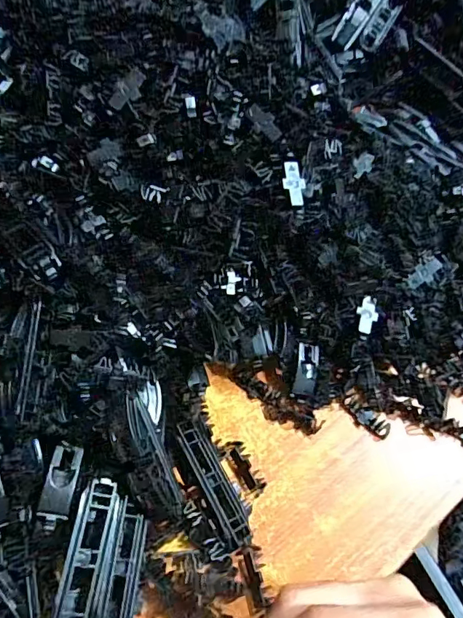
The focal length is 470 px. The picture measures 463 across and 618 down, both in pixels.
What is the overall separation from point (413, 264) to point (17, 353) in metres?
0.26

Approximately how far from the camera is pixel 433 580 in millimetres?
518

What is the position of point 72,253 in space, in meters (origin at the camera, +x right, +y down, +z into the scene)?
(-0.091, -0.032, 0.266)

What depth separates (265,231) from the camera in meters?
0.29

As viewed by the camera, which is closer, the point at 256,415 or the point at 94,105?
the point at 94,105

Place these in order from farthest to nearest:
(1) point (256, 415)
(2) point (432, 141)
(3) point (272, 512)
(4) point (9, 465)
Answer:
(2) point (432, 141) → (1) point (256, 415) → (3) point (272, 512) → (4) point (9, 465)

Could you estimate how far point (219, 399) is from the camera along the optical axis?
0.32 m

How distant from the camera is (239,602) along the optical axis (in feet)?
0.82

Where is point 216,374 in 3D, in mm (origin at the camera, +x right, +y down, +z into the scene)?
(-10, 46, 324)

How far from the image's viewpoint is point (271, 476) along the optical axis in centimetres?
29.0

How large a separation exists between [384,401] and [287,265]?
4.49 inches

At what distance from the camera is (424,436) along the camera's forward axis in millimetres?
307

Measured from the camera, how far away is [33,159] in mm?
282

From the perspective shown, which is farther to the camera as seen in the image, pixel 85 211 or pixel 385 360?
pixel 385 360

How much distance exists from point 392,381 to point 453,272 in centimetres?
9.8

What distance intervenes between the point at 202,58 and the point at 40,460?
0.25 metres

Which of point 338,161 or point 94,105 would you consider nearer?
point 94,105

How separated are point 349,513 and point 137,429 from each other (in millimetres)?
138

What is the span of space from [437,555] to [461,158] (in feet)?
2.09

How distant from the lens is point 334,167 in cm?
31.1

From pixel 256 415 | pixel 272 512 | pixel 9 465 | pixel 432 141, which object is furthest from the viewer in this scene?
pixel 432 141

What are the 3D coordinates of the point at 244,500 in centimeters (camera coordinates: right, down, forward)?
(0.8, 11.4, 27.7)

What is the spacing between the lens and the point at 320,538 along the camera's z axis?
27.2 centimetres
